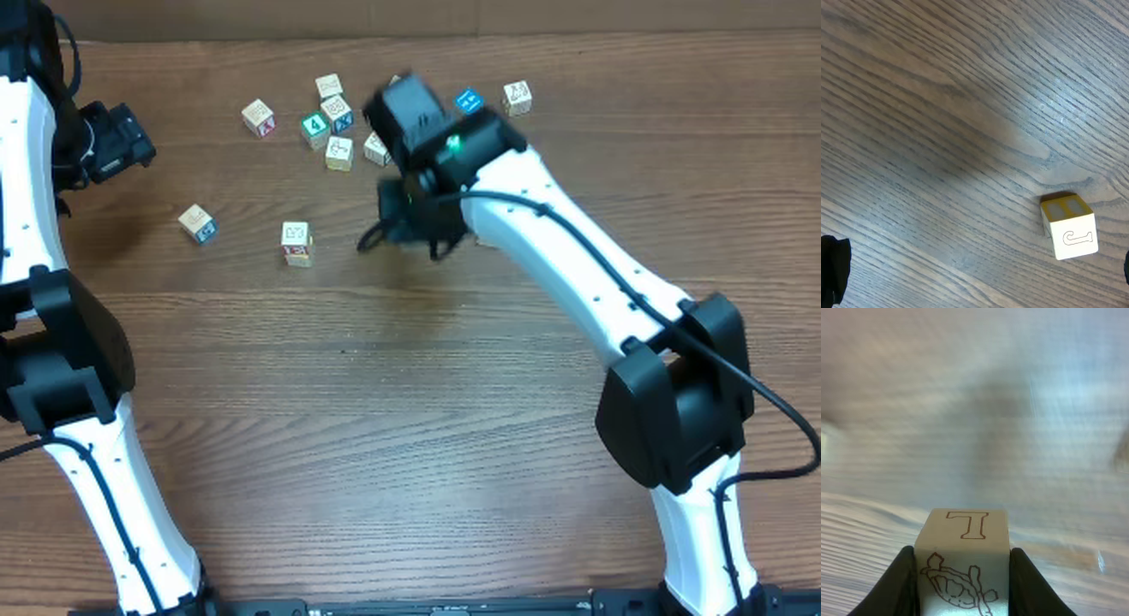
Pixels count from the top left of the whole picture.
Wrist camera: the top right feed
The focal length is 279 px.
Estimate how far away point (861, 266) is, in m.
0.223
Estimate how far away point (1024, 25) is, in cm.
17.4
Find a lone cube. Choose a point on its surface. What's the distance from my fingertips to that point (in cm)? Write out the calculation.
Where the fingertips would meet: at (975, 252), depth: about 9.5 cm
Lone cube: at (1070, 228), depth: about 18.2 cm
Forward = object depth - fingertip depth = 18.2 - 9.5 = 8.7 cm
Right of the fingertips: about 6.1 cm
Down from the fingertips: about 1.4 cm
Total distance = sqrt(forward^2 + right^2 + down^2) = sqrt(8.7^2 + 6.1^2 + 1.4^2) = 10.7 cm
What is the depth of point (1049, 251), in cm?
22.2
